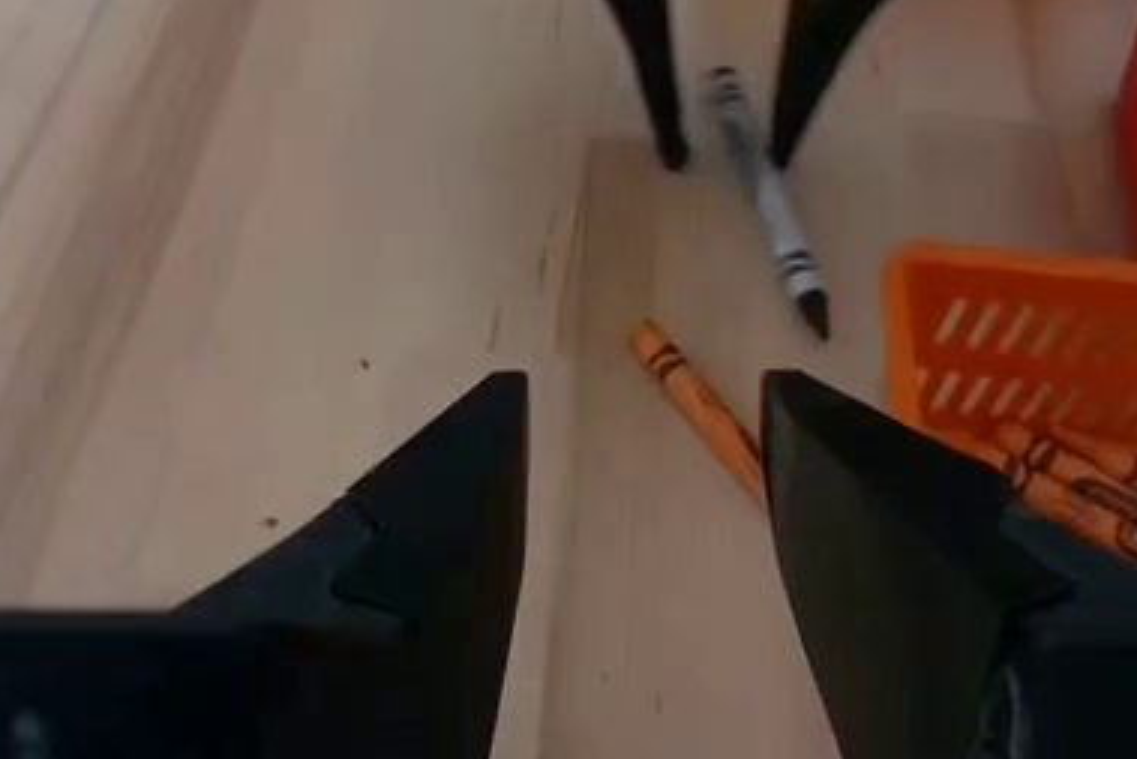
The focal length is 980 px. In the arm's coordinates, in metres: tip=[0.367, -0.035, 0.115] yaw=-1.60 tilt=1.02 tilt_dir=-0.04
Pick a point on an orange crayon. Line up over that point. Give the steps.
Orange crayon: at (1030, 445)
Spot straight below the gripper: (609, 698)
Error right in the image ≈ 0.098 m
Error up in the image ≈ 0.052 m
Image right, in the arm's axes = (cos(yaw), sin(yaw)) = (cos(-1.60), sin(-1.60)) = (-0.029, -1.000)
Image up, in the arm's axes = (-sin(yaw), cos(yaw)) = (1.000, -0.029)
Move = error right × image right + error up × image up = 0.098 × (-0.029, -1.000) + 0.052 × (1.000, -0.029) = (0.049, -0.100) m
Target = tip + move = (0.367, -0.035) + (0.049, -0.100) = (0.416, -0.135) m
Distance to move = √(0.049² + (-0.100)²) = 0.111 m
Already lined up (within 0.02 m)? 0.111 ≥ 0.02, so no
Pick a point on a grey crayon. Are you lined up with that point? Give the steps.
Grey crayon: at (730, 100)
Spot straight below the gripper: (609, 698)
Error right in the image ≈ 0.038 m
Error up in the image ≈ 0.163 m
Image right, in the arm's axes = (cos(yaw), sin(yaw)) = (cos(-1.60), sin(-1.60)) = (-0.029, -1.000)
Image up, in the arm's axes = (-sin(yaw), cos(yaw)) = (1.000, -0.029)
Move = error right × image right + error up × image up = 0.038 × (-0.029, -1.000) + 0.163 × (1.000, -0.029) = (0.162, -0.043) m
Target = tip + move = (0.367, -0.035) + (0.162, -0.043) = (0.529, -0.078) m
Distance to move = √(0.162² + (-0.043)²) = 0.168 m
Lined up (within 0.02 m)? 0.168 ≥ 0.02, so no
